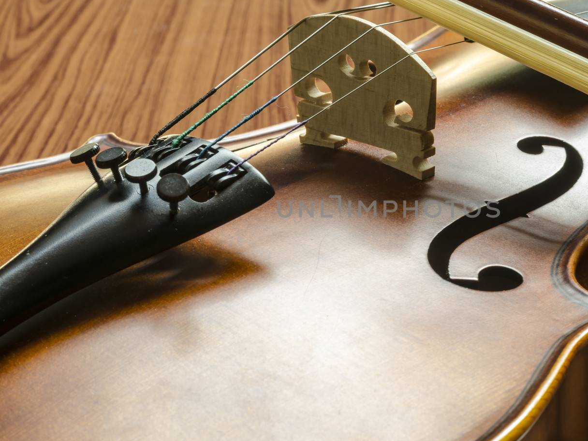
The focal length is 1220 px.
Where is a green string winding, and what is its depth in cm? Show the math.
Position in the image: (210, 114)
Edges: (171, 145), (255, 79)
Apparent size = sqrt((255 - 171)**2 + (145 - 79)**2) = 107 px
Actual size ~ 2.5 cm
Depth = focal length * actual size / apparent size = 1220 * 2.5 / 107 = 28.5 cm
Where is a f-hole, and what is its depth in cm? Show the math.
Position in the image: (505, 216)
Edges: (446, 279), (572, 148)
Apparent size = sqrt((572 - 446)**2 + (279 - 148)**2) = 182 px
Actual size ~ 4.3 cm
Depth = focal length * actual size / apparent size = 1220 * 4.3 / 182 = 28.8 cm
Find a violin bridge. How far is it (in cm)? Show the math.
Position in the image: (373, 103)
Edges: (297, 28), (433, 166)
Apparent size = sqrt((433 - 297)**2 + (166 - 28)**2) = 194 px
Actual size ~ 4.8 cm
Depth = focal length * actual size / apparent size = 1220 * 4.8 / 194 = 30.2 cm
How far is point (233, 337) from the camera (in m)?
0.25
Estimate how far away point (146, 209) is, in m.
0.27
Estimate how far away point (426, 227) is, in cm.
27.9
